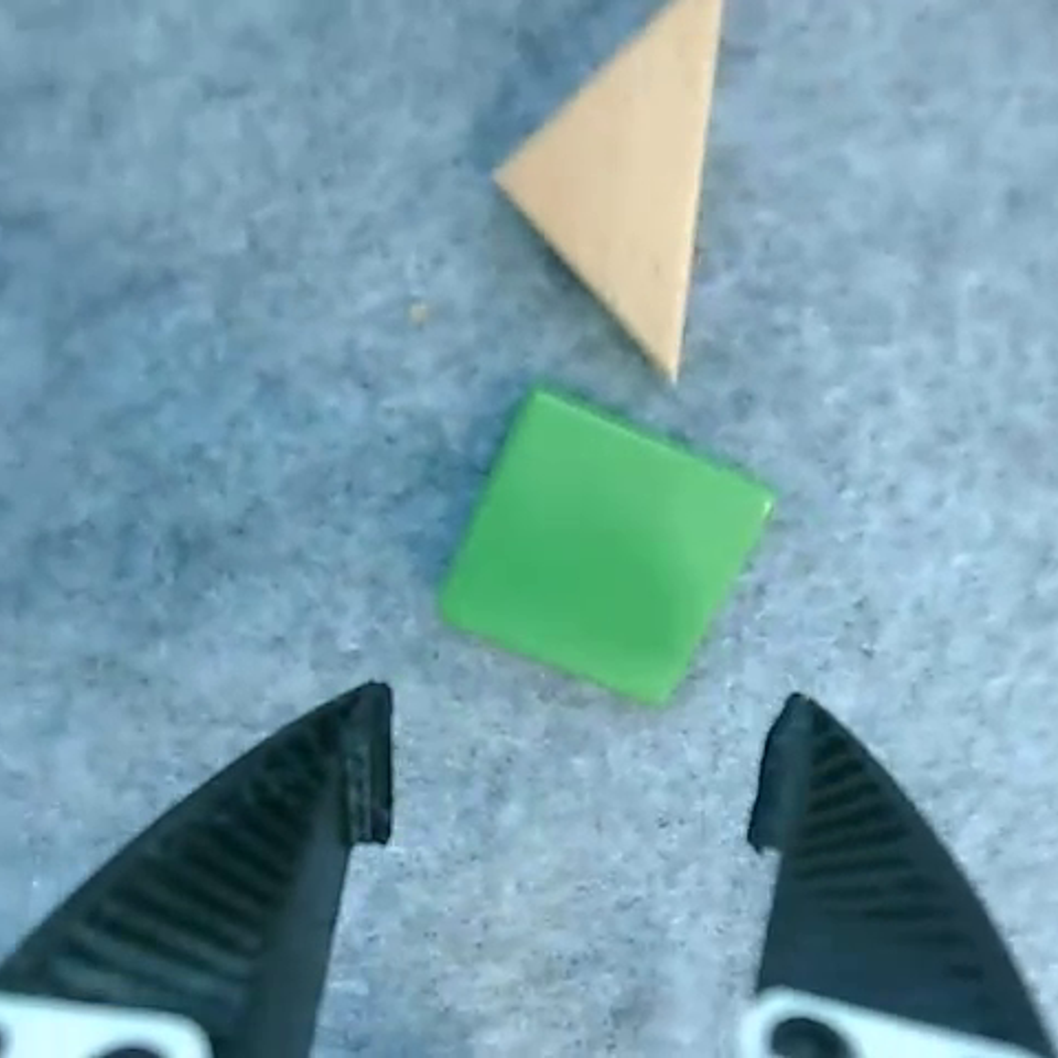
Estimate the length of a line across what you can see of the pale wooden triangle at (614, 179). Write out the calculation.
Real size ≈ 2.3 cm
Edges: (500, 166), (699, 190)
Size in pixels = sqrt((699 - 500)^2 + (190 - 166)^2) = 200 px
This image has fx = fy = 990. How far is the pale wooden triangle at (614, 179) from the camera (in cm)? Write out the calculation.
Depth = focal length * real size / size in pixels = 990 * 2.3 / 200 = 11.4 cm
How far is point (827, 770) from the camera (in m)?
0.105
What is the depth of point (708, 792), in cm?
15.3
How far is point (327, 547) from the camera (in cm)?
14.1
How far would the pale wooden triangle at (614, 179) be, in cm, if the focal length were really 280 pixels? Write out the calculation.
Depth = focal length * real size / size in pixels = 280 * 2.3 / 200 = 3.2 cm
